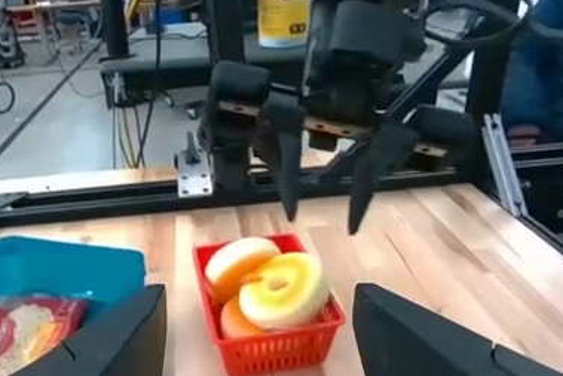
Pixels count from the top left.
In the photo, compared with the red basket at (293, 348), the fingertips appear higher.
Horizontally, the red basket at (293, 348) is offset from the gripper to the right.
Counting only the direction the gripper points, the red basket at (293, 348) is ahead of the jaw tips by 25.2 cm.
